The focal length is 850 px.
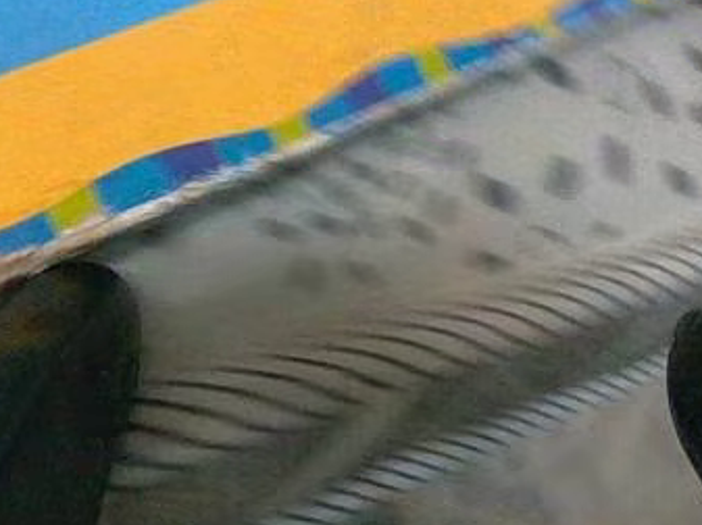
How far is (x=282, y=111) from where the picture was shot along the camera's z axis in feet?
0.339

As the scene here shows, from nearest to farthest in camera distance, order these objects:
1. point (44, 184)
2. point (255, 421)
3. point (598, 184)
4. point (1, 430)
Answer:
point (1, 430) → point (44, 184) → point (255, 421) → point (598, 184)

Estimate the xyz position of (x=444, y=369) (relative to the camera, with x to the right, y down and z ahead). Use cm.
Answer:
(1.4, 1.6, 12.4)

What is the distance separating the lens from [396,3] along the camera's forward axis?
4.53 inches

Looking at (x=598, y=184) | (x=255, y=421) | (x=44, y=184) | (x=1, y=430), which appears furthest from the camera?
(x=598, y=184)

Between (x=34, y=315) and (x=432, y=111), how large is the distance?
0.069m

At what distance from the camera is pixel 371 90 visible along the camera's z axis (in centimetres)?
11.2

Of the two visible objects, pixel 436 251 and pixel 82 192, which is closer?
pixel 82 192

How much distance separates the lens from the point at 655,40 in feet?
0.514

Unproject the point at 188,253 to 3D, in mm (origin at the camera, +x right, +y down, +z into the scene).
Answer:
(-20, -1, 104)

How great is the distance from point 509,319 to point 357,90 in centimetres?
4.5

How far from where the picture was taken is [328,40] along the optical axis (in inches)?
4.24

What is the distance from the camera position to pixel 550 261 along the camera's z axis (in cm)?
14.0

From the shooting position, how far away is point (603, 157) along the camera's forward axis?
0.146 meters

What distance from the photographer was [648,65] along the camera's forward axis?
0.155m

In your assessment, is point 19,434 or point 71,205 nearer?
point 19,434

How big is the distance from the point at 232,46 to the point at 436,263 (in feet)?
0.151

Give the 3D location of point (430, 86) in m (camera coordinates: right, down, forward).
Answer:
(0.011, -0.025, 0.119)

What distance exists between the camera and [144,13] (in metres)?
0.093

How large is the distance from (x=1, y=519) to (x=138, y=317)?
3.5cm

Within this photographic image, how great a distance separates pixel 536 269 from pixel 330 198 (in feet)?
0.134

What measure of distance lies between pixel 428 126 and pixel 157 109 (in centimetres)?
4.7

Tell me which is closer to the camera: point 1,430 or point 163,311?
point 1,430
